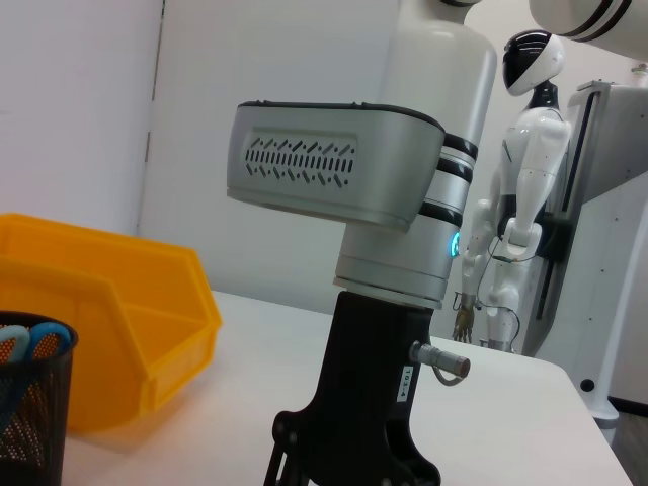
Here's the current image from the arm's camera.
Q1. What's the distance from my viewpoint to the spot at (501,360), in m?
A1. Estimated at 0.760 meters.

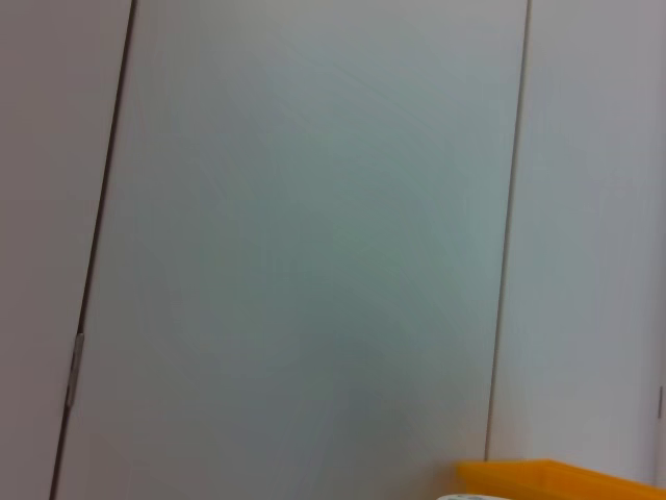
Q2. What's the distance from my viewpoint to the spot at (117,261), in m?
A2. Estimated at 0.402 meters.

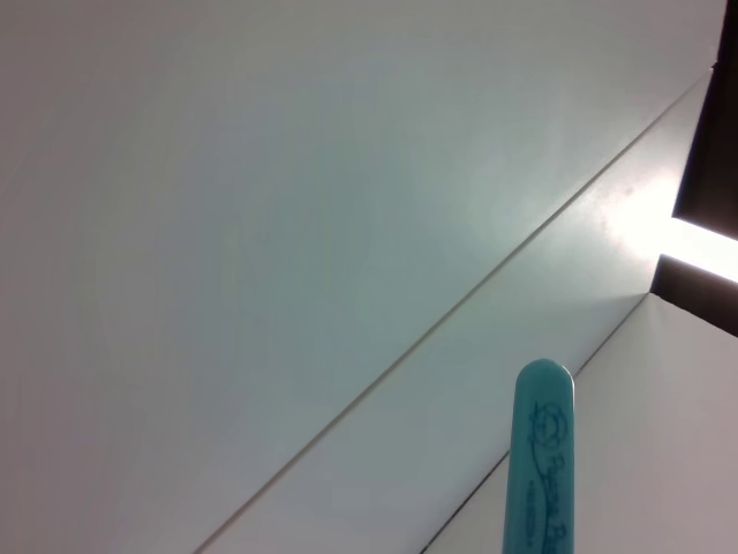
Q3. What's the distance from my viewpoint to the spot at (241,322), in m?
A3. Estimated at 0.426 meters.

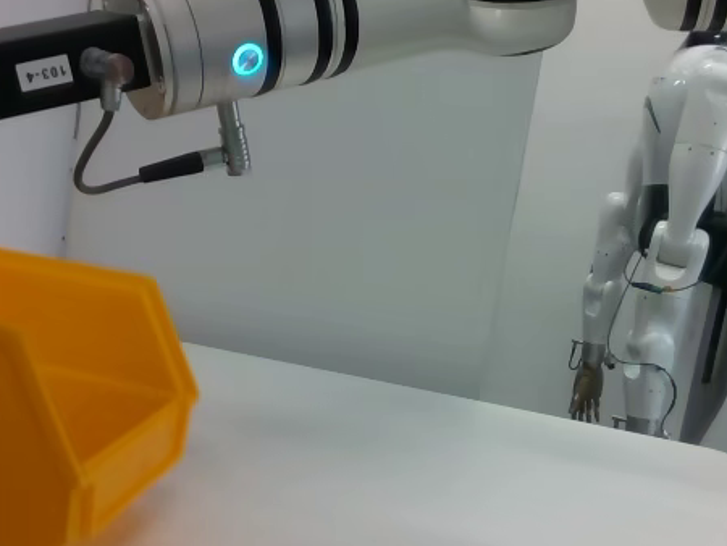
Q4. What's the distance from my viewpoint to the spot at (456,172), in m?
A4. Estimated at 0.841 meters.

